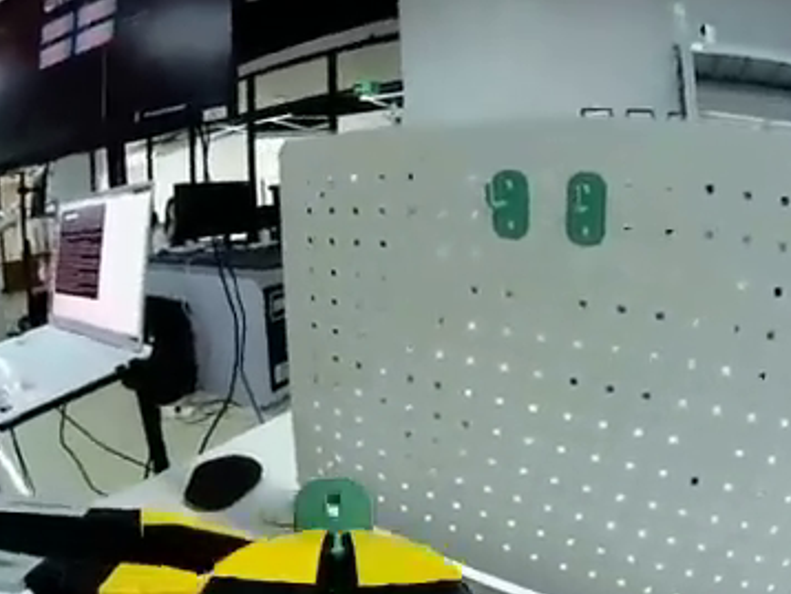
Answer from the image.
Prompt: How much is the width of the monitor at x=211, y=210? Give it in feet. Answer in a sentence.
Response: The physical width of the monitor at x=211, y=210 comes out to 1.2 ft.

Prompt: Who's farther from the camera here, the white pegboard or the monitor at x=211, y=210? Answer in a sentence.
Response: Of the white pegboard and the monitor at x=211, y=210, the more remote from the camera is the monitor.

